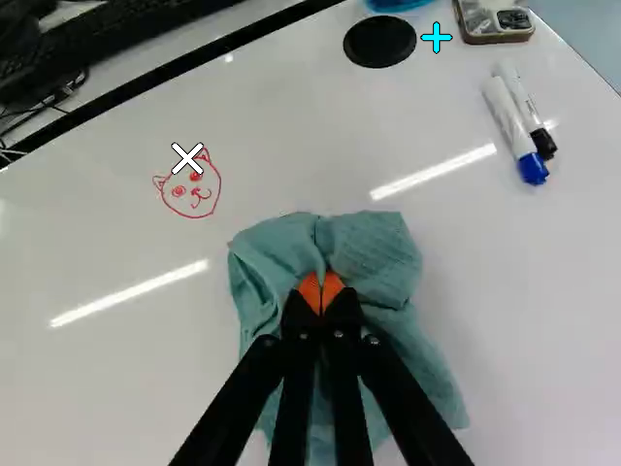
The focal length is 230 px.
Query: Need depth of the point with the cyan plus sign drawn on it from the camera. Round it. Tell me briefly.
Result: Roughly 28 centimetres from the viewpoint.
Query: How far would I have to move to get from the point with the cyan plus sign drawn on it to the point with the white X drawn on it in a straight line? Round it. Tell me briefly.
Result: About 34 centimetres, straight-line.
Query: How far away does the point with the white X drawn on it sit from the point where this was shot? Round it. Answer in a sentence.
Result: I'd say 28 centimetres.
